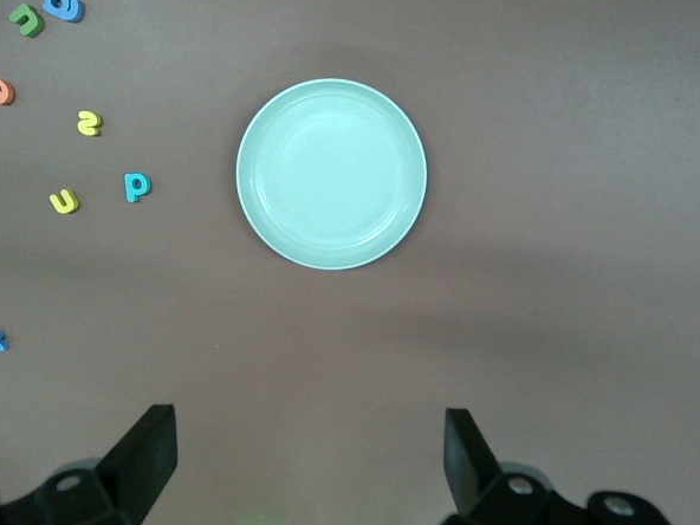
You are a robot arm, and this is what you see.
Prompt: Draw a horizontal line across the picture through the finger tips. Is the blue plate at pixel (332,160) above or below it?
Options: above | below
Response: above

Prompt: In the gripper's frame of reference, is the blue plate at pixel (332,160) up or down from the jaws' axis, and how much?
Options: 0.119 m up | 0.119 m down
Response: 0.119 m up

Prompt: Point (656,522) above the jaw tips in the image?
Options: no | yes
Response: no

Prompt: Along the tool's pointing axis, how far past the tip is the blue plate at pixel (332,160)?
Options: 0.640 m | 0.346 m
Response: 0.346 m

